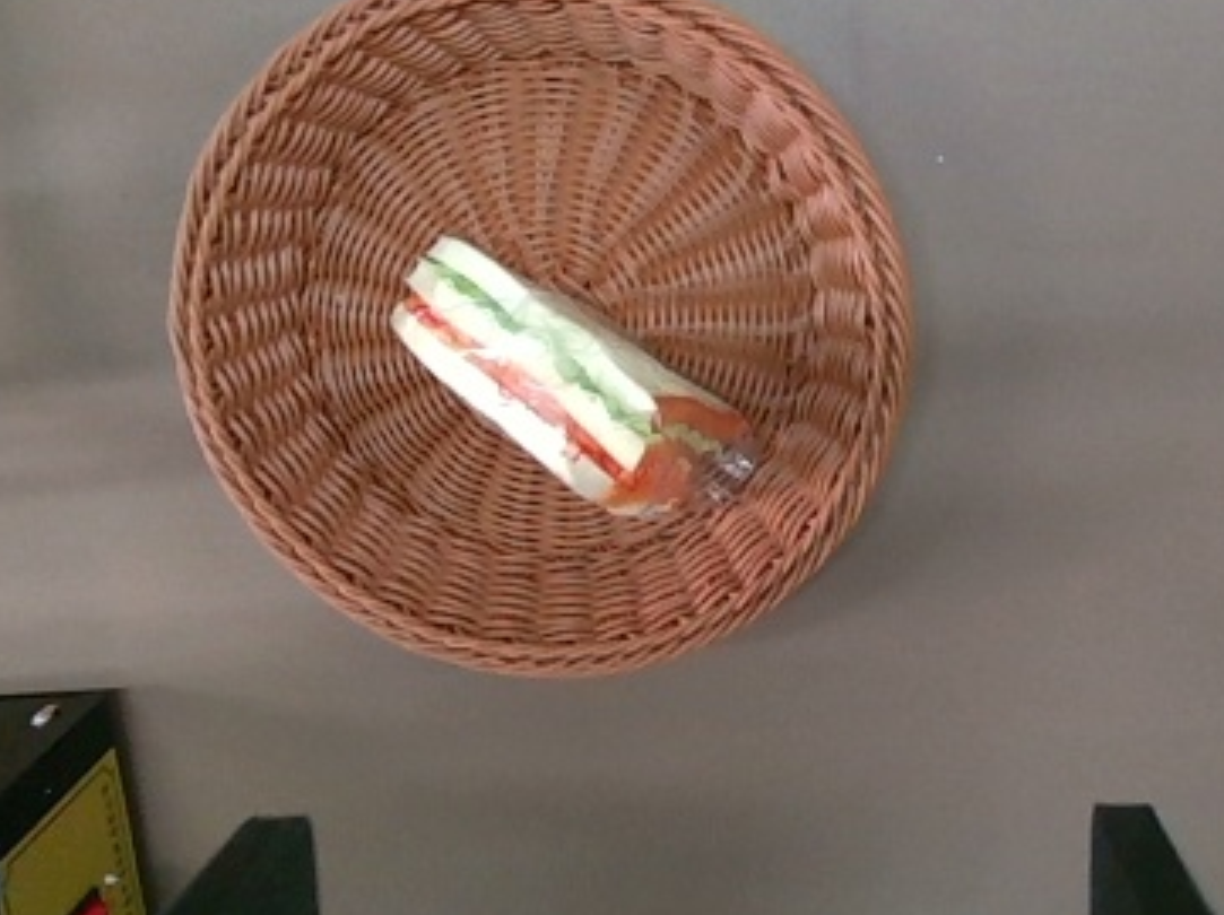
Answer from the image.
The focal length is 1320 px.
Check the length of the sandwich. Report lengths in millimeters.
161

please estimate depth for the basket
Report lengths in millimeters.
547

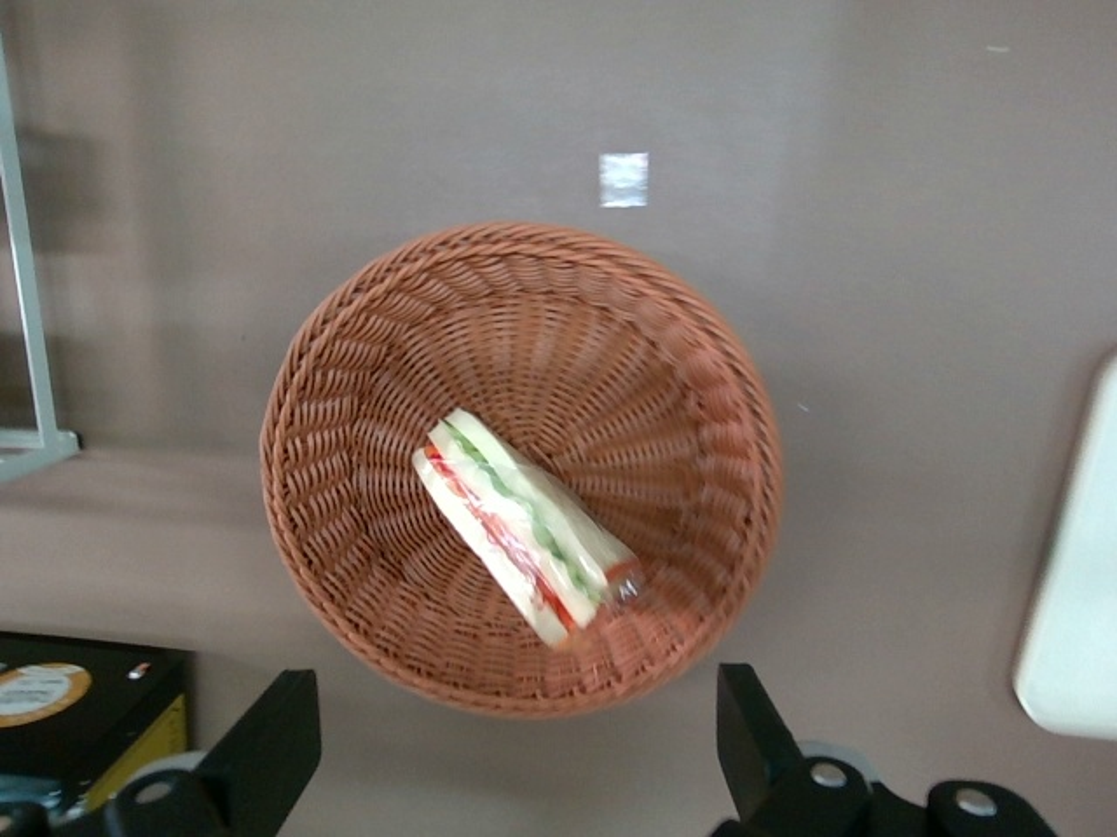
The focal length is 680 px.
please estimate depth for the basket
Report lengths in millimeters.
404

